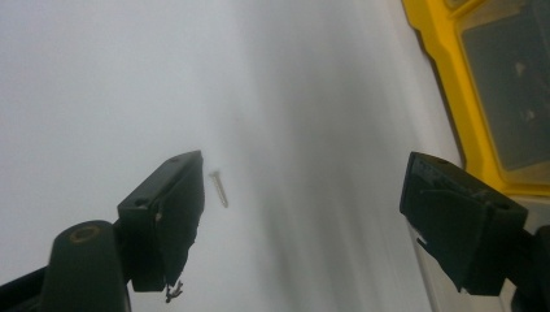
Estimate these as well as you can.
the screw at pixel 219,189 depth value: 183 millimetres
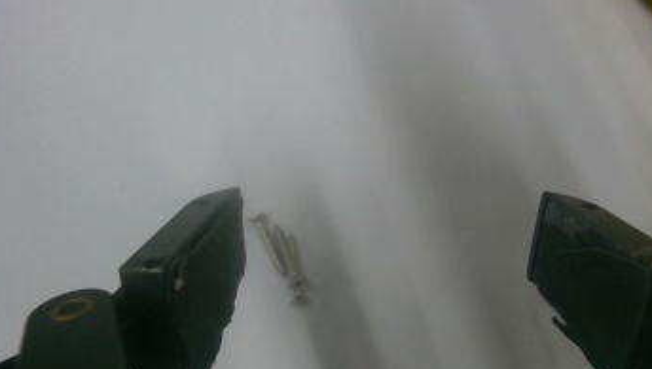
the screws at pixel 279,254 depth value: 150 millimetres
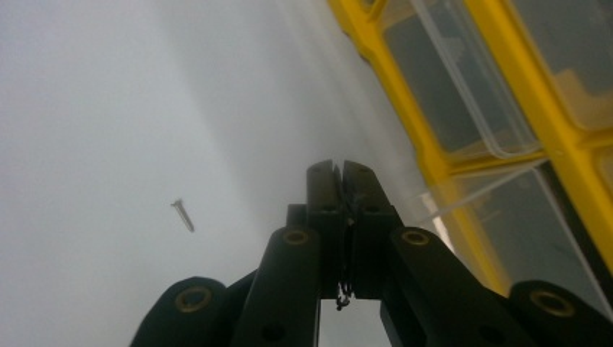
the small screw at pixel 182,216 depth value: 222 millimetres
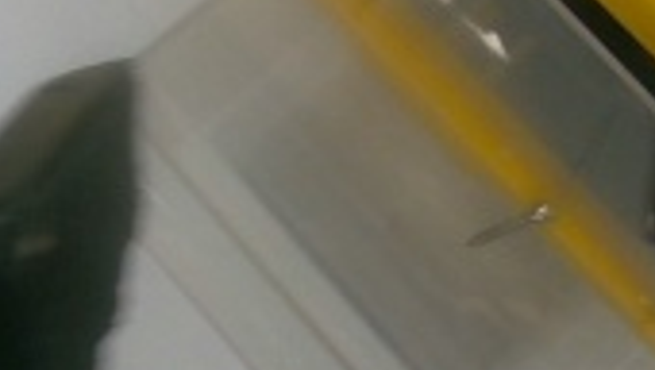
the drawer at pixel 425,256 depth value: 241 millimetres
